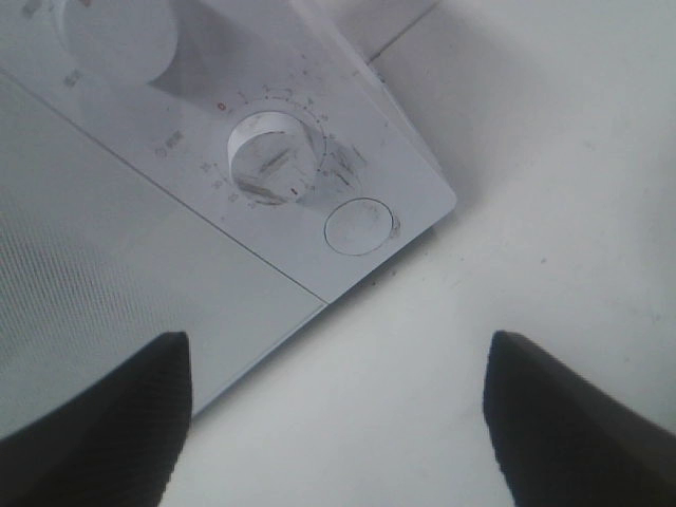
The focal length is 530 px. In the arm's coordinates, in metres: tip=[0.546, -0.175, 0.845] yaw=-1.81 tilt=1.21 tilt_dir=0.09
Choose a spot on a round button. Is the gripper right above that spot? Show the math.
Round button: pixel (359, 226)
Where the gripper would land: (541, 486)
Error right in the picture ≈ -0.044 m
Error up in the picture ≈ 0.120 m
Picture right, in the arm's axes = (cos(yaw), sin(yaw)) = (cos(-1.81), sin(-1.81)) = (-0.237, -0.972)
Picture up, in the arm's axes = (-sin(yaw), cos(yaw)) = (0.972, -0.237)
Move = error right × picture right + error up × picture up = -0.044 × (-0.237, -0.972) + 0.120 × (0.972, -0.237) = (0.127, 0.014) m
Target = tip + move = (0.546, -0.175) + (0.127, 0.014) = (0.673, -0.161) m
Length of the move = √(0.127² + 0.014²) = 0.128 m
Lined up (within 0.02 m)? 0.128 ≥ 0.02, so no
